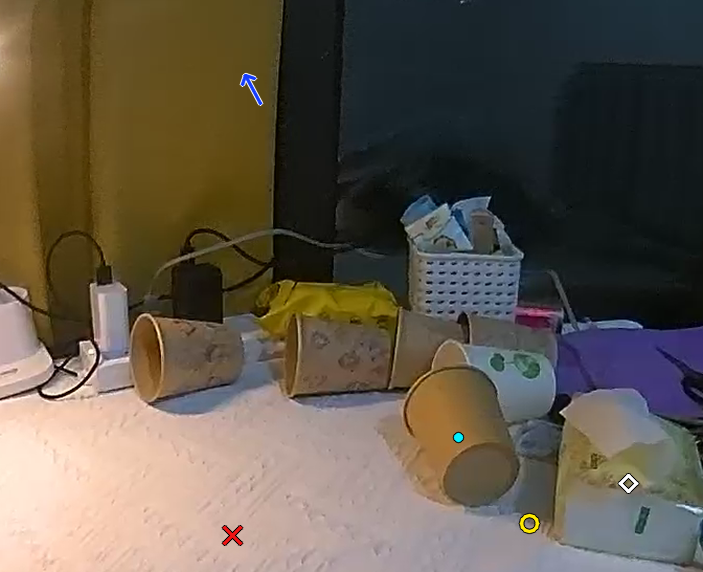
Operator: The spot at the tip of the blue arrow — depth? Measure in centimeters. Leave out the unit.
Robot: 57.4
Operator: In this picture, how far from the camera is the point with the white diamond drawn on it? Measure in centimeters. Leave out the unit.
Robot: 32.9
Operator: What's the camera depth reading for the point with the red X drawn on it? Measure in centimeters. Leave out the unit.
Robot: 35.6
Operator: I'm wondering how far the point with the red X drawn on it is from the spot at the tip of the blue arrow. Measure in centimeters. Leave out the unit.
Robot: 40.9
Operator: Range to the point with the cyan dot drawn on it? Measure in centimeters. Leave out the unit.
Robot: 38.8
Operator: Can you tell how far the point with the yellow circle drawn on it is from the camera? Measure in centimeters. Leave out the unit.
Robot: 37.4
